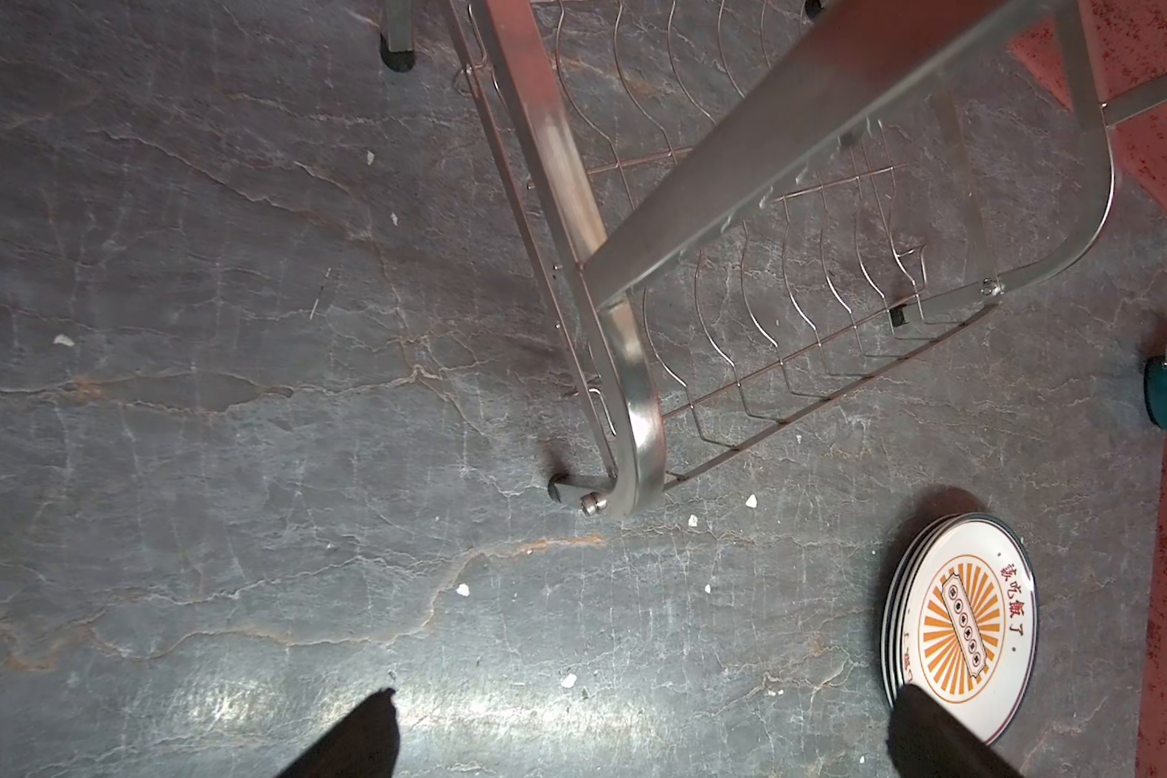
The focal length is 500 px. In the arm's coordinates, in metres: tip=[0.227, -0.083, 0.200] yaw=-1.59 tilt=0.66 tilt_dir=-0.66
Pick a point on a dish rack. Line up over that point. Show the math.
Dish rack: pixel (635, 407)
Going straight down, the gripper lands at: (485, 552)
Error right in the image ≈ 0.020 m
Error up in the image ≈ 0.060 m
Image right, in the arm's axes = (cos(yaw), sin(yaw)) = (cos(-1.59), sin(-1.59)) = (-0.019, -1.000)
Image up, in the arm's axes = (-sin(yaw), cos(yaw)) = (1.000, -0.019)
Move = error right × image right + error up × image up = 0.020 × (-0.019, -1.000) + 0.060 × (1.000, -0.019) = (0.060, -0.021) m
New position = tip + move = (0.227, -0.083) + (0.060, -0.021) = (0.287, -0.104) m
Distance to move = √(0.060² + (-0.021)²) = 0.064 m
Lined up before the move (within 0.02 m)? 0.064 ≥ 0.02, so no
